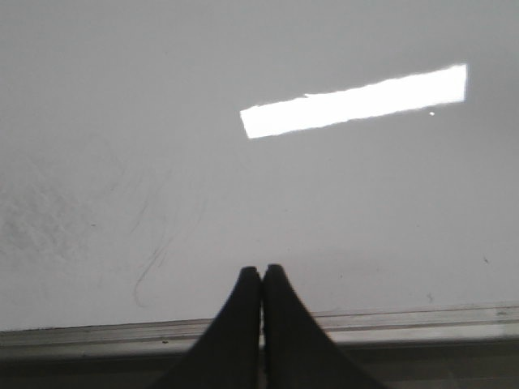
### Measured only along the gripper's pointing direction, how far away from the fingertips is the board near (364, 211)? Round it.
0.13 meters.

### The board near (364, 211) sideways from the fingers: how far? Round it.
0.06 meters to the right.

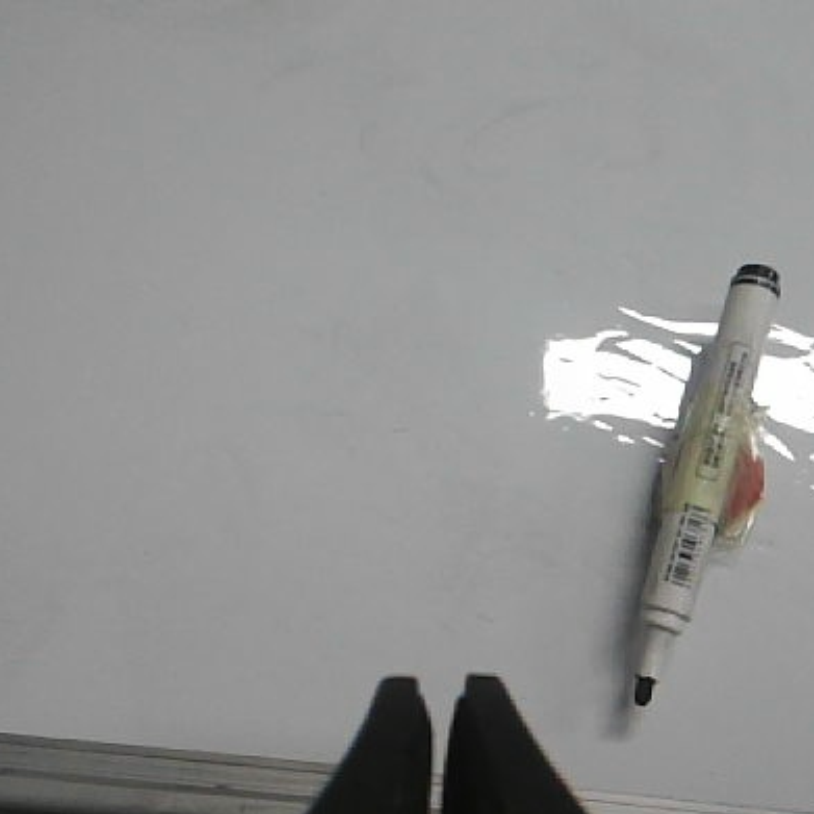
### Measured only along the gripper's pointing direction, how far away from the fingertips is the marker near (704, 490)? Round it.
0.18 meters.

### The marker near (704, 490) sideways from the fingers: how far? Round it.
0.08 meters to the right.

